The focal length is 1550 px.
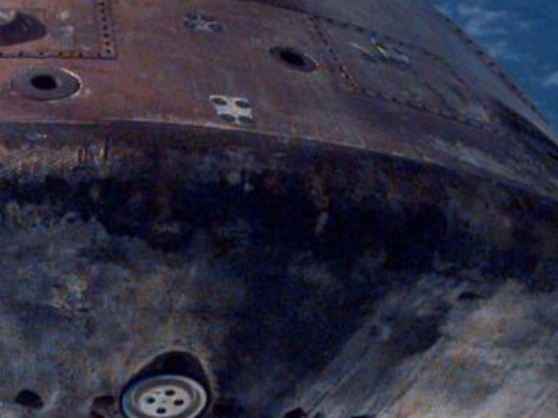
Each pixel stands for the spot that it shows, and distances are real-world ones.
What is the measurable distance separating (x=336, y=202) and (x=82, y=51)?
2.00 ft

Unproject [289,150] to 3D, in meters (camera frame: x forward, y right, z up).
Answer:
(2.74, 0.02, 0.10)

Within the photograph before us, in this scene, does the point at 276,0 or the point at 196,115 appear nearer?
the point at 196,115

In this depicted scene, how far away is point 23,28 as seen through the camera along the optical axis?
3039mm

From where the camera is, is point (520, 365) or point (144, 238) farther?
point (520, 365)

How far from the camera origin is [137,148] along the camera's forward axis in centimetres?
264

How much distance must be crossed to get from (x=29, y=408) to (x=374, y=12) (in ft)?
4.31

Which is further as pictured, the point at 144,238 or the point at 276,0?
the point at 276,0

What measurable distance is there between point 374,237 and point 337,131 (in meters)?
0.24

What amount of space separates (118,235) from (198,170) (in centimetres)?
18

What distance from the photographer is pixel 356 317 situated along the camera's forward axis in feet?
9.58

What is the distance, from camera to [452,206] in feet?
9.35

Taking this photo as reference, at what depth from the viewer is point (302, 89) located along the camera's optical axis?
10.0ft

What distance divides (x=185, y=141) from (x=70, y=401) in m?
0.69

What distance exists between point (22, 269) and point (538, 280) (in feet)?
3.18

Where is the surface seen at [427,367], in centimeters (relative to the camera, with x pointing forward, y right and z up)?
(313, 29, -31)

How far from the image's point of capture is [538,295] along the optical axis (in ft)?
9.86

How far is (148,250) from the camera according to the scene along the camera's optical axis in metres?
2.70

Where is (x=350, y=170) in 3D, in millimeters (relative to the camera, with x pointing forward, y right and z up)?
(2778, 125, 68)

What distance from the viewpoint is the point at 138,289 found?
2.79 metres

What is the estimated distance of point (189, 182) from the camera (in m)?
2.65
